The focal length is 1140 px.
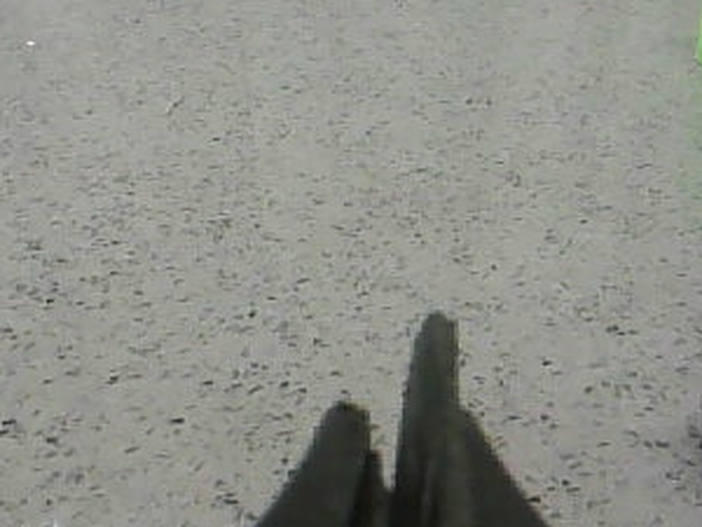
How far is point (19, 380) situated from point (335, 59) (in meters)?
0.214

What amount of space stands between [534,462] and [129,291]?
0.112 metres

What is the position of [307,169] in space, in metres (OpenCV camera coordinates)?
(-0.013, -0.028, 0.346)

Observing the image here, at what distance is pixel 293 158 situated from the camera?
0.352 meters

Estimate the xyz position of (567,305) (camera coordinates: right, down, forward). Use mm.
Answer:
(53, 10, 277)

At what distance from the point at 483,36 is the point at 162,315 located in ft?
0.749

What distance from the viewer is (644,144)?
0.360 m

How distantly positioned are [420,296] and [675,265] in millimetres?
69

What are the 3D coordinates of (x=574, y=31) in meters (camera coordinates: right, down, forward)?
(0.091, -0.094, 0.460)

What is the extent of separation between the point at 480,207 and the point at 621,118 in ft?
0.276

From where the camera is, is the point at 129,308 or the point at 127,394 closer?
the point at 127,394

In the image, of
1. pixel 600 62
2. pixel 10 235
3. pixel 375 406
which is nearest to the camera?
pixel 375 406

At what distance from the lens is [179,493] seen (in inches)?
8.66

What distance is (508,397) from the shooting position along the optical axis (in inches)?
9.64

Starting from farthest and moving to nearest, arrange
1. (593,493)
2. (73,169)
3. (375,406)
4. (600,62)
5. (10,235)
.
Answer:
(600,62), (73,169), (10,235), (375,406), (593,493)

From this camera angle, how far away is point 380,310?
27.6 cm

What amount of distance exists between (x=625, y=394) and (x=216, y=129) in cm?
17.8

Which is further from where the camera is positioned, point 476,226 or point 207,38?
point 207,38

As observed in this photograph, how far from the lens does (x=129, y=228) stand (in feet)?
1.029

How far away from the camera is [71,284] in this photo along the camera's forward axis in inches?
11.34

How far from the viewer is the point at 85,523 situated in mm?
214

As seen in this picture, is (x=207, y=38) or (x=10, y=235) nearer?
(x=10, y=235)

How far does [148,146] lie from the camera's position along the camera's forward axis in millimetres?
361
